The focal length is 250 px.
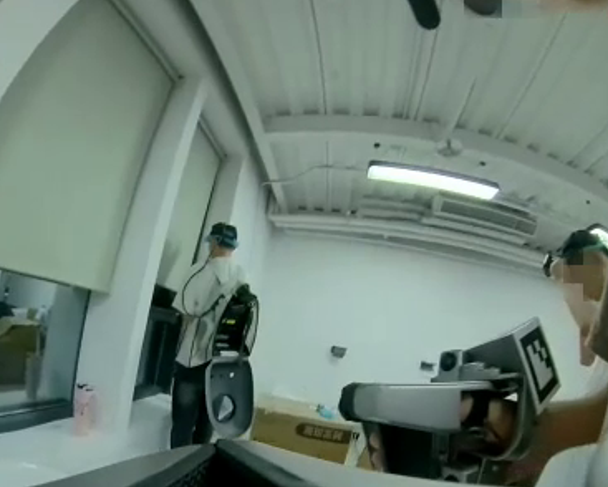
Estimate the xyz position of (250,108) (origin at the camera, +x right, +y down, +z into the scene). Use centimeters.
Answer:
(-35.0, -106.4, 194.0)

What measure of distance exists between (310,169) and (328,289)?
1.483 m

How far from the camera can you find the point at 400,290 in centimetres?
339.2

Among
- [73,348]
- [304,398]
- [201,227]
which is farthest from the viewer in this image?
[304,398]

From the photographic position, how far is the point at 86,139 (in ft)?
2.779

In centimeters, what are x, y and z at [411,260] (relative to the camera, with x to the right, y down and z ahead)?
(145.7, 18.8, 354.2)

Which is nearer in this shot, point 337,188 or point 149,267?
point 149,267

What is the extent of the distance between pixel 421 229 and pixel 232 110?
2389 mm

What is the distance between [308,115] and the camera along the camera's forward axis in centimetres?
225.4

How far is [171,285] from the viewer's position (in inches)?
60.24

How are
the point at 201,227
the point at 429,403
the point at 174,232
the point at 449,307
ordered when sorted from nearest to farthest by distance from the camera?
the point at 429,403
the point at 174,232
the point at 201,227
the point at 449,307

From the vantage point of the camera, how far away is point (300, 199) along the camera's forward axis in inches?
141.77

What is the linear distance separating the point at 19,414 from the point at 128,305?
0.765m

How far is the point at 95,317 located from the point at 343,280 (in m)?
2.942

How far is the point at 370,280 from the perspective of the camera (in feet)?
11.251

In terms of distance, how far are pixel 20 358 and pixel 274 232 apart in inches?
127.41

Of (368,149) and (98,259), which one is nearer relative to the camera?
(98,259)

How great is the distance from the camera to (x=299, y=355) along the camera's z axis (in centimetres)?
303.3

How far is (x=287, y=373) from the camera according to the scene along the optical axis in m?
2.932

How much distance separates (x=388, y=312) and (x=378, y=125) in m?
2.176

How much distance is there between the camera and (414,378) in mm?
2977

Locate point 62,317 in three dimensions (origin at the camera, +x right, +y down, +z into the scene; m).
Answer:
(-1.202, 0.306, 0.847)

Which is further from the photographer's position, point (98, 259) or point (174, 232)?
point (174, 232)
